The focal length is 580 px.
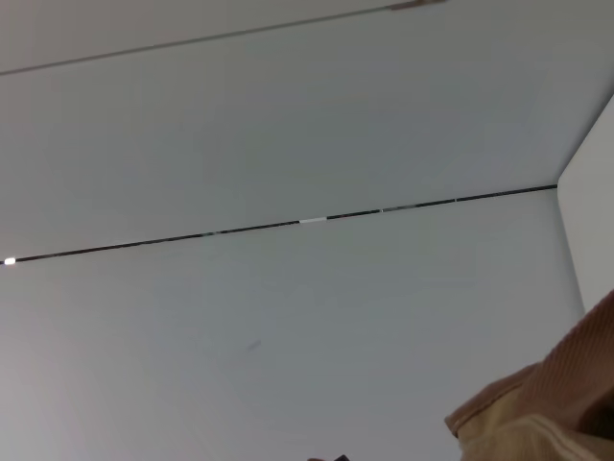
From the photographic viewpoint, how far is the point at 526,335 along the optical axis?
74.9 centimetres

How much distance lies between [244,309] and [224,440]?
0.165 m

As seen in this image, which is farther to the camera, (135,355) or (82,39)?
(135,355)

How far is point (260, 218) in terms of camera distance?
0.780m

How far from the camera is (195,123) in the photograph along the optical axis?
0.533 metres

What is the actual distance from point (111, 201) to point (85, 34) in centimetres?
30.0

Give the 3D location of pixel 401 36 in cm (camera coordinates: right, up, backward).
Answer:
(6.7, 14.9, -44.4)

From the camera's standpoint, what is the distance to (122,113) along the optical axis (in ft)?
1.659

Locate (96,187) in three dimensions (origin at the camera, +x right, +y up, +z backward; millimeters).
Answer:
(-237, 48, -639)

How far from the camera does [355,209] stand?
0.791m

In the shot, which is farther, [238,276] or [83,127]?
[238,276]

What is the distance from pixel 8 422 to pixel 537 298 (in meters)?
0.707

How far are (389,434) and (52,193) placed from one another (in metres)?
0.487

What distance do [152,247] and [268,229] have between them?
16.5 centimetres

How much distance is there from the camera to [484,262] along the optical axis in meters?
0.778

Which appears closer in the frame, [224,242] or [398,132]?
[398,132]

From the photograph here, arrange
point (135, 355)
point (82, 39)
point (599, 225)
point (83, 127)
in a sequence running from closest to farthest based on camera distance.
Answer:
point (82, 39) → point (83, 127) → point (599, 225) → point (135, 355)

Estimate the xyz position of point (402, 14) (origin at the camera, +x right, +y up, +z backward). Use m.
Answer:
(0.064, 0.156, -0.421)

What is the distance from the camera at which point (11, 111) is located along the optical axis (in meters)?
0.483

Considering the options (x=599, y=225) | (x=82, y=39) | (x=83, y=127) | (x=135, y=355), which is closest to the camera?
(x=82, y=39)

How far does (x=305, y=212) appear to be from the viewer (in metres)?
0.779

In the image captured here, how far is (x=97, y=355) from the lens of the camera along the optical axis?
0.781 meters

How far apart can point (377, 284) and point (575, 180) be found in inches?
10.83
